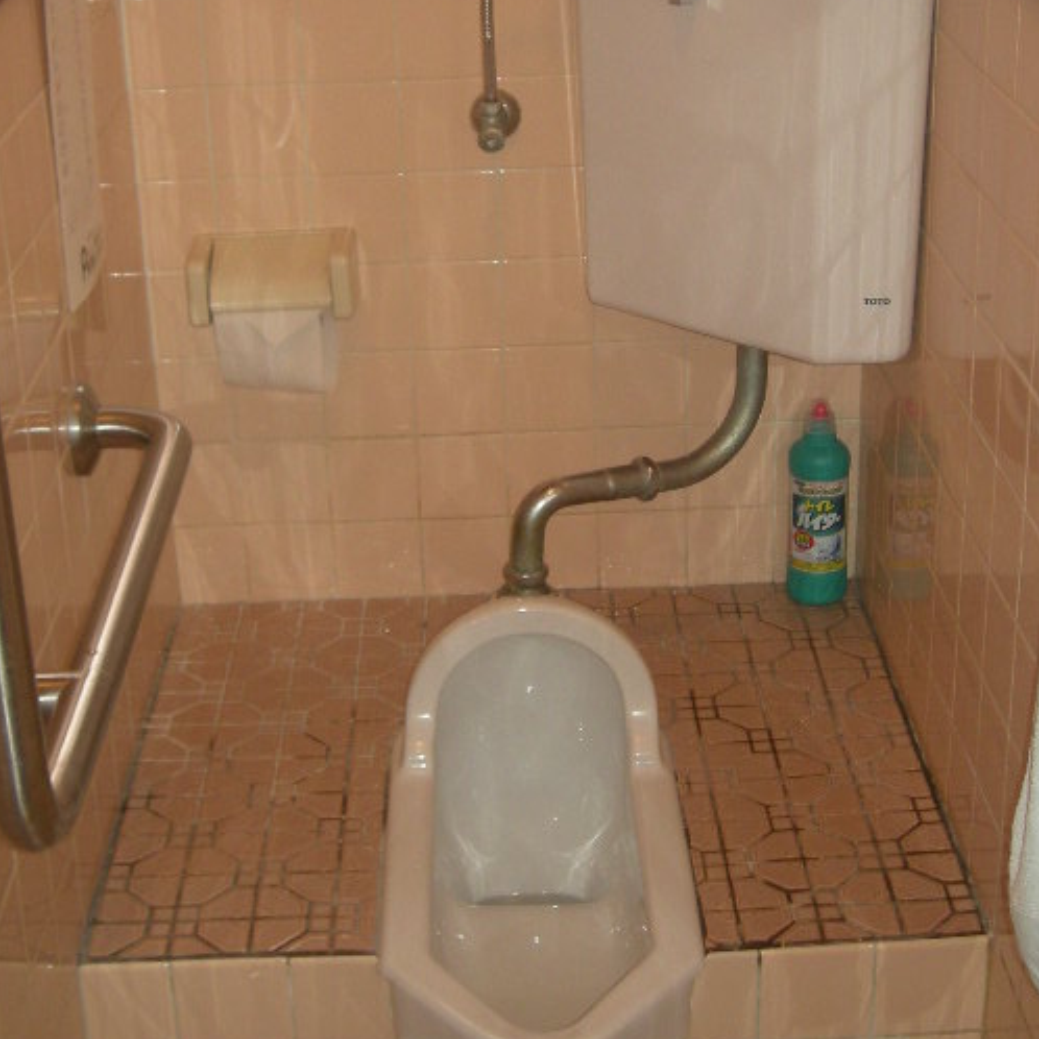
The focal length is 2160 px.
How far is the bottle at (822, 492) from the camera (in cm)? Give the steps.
Endpoints: (820, 402), (817, 607)
Real size ≈ 22.7 cm
Size in the image = √((820 − 817)² + (607 − 402)²) = 205 px
Distance = focal length × real size ÷ size in the image = 2160 × 22.7 ÷ 205 = 239.2 cm
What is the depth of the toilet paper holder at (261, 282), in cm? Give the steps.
Endpoints: (186, 280), (357, 274)
Real size ≈ 18.0 cm
Size in the image = √((357 − 186)² + (280 − 274)²) = 171 px
Distance = focal length × real size ÷ size in the image = 2160 × 18.0 ÷ 171 = 227.4 cm
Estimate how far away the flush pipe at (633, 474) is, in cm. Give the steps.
Endpoints: (504, 570), (767, 382)
Real size ≈ 34.4 cm
Size in the image = √((767 − 504)² + (570 − 382)²) = 323 px
Distance = focal length × real size ÷ size in the image = 2160 × 34.4 ÷ 323 = 230.0 cm
